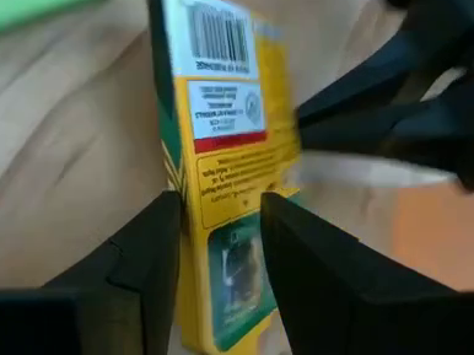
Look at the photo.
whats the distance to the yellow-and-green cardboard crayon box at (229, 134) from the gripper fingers 2.1cm
